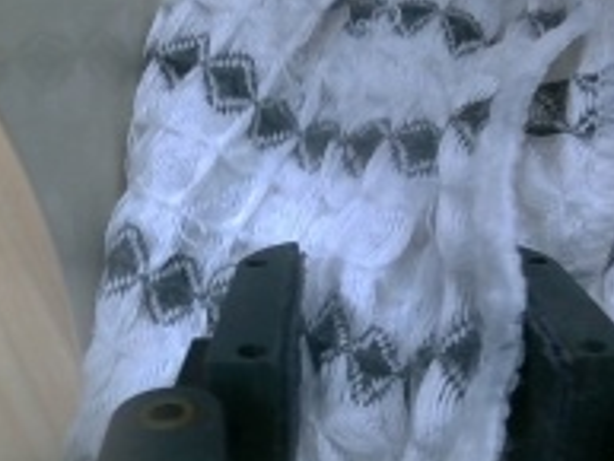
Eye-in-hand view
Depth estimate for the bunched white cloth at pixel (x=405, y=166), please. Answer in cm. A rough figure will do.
Approximately 12 centimetres.

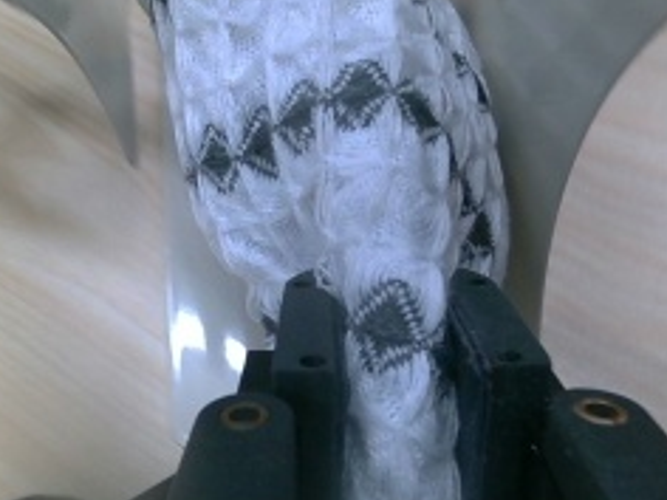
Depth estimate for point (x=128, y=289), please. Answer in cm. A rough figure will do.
Approximately 16 centimetres.

